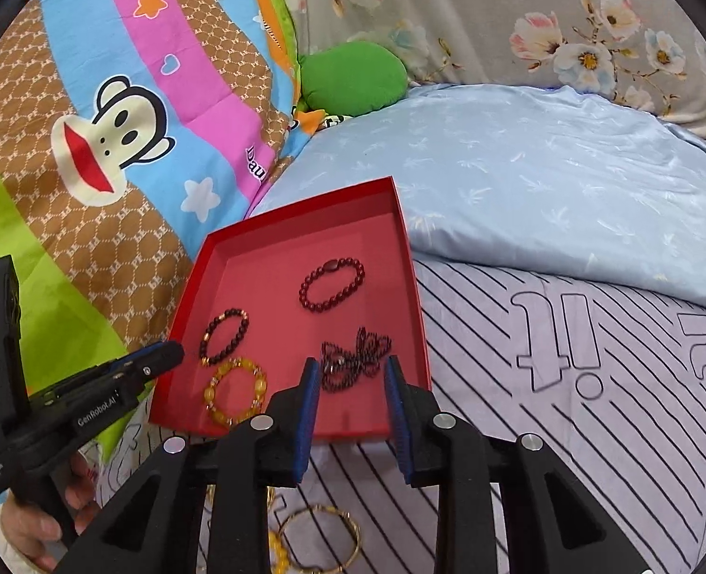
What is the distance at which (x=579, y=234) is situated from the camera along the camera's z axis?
0.758ft

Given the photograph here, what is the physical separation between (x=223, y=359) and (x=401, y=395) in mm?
236

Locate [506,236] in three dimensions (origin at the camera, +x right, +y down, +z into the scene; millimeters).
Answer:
(151, -50, 256)

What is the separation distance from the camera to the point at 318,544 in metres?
0.140

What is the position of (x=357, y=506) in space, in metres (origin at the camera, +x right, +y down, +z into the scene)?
(0.003, 0.146, 0.156)

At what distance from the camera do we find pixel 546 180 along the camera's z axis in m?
0.304

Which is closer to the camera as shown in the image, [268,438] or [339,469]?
[268,438]

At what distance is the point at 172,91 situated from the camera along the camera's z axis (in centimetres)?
32.2

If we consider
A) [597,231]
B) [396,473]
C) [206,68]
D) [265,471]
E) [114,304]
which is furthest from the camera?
[206,68]

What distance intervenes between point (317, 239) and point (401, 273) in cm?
11.6

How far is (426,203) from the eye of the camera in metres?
0.321

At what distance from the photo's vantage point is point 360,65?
70.0 cm

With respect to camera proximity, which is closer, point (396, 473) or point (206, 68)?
point (396, 473)

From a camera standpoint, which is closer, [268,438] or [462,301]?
[268,438]

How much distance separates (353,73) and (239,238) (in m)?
0.683

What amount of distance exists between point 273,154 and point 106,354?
0.422 m

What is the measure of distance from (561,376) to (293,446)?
0.208 metres

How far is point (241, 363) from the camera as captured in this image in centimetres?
25.9

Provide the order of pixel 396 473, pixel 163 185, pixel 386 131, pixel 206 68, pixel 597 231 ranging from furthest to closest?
pixel 386 131 → pixel 206 68 → pixel 163 185 → pixel 597 231 → pixel 396 473

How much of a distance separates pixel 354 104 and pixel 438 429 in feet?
2.828

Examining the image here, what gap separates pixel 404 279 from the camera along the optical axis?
0.866 feet

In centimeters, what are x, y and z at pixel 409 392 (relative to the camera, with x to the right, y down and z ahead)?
(1.9, 3.5, 9.2)

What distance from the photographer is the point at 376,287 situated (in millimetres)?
269
